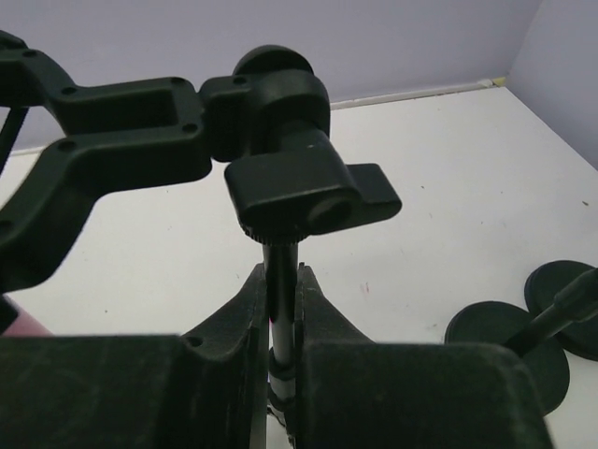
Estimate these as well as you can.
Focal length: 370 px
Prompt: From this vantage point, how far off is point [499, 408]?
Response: 0.03 m or so.

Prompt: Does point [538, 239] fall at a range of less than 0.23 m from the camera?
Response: No

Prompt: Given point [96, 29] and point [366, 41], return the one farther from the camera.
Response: The more distant is point [366, 41].

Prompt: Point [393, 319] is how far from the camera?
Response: Maybe 0.37 m.

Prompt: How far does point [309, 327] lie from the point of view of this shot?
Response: The depth is 0.08 m.

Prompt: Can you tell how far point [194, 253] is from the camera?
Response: About 0.41 m.

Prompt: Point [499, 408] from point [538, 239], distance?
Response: It's about 0.49 m.

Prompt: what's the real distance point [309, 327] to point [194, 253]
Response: Close to 0.35 m.

